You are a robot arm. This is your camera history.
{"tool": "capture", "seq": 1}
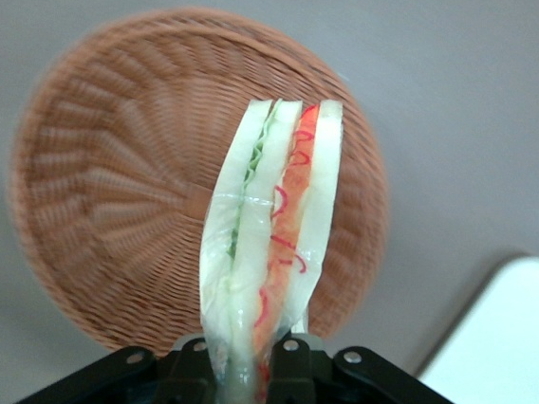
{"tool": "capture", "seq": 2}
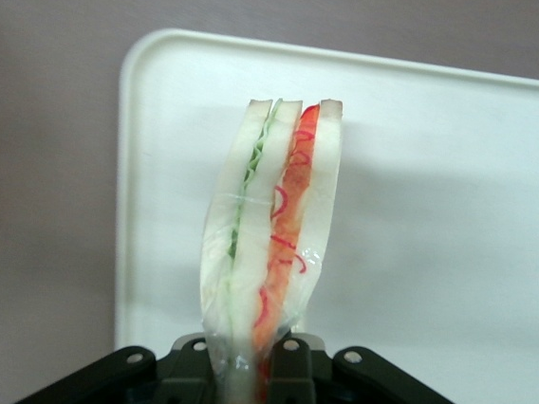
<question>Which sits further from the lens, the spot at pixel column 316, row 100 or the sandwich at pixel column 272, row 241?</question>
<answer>the spot at pixel column 316, row 100</answer>
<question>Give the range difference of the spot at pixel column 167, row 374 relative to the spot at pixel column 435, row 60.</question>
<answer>about -11.1 centimeters</answer>
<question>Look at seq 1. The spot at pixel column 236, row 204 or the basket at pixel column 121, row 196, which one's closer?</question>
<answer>the spot at pixel column 236, row 204</answer>
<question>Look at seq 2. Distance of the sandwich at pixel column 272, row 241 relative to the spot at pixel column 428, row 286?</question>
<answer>about 17.3 centimeters</answer>
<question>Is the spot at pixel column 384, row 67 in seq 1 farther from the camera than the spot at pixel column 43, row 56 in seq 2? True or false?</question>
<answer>true</answer>
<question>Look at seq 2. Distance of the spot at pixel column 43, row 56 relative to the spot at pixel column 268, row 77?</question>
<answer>about 14.3 centimeters</answer>
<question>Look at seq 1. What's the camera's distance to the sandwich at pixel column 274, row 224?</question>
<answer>about 13.1 centimeters</answer>
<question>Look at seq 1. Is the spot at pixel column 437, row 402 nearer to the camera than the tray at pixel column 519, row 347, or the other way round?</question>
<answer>the spot at pixel column 437, row 402</answer>
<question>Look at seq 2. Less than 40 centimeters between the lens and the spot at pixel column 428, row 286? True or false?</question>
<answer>true</answer>
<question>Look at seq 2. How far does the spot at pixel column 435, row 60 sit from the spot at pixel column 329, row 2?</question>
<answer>about 7.2 centimeters</answer>
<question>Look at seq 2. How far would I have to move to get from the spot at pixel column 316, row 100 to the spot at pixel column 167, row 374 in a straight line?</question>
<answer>about 17.6 centimeters</answer>
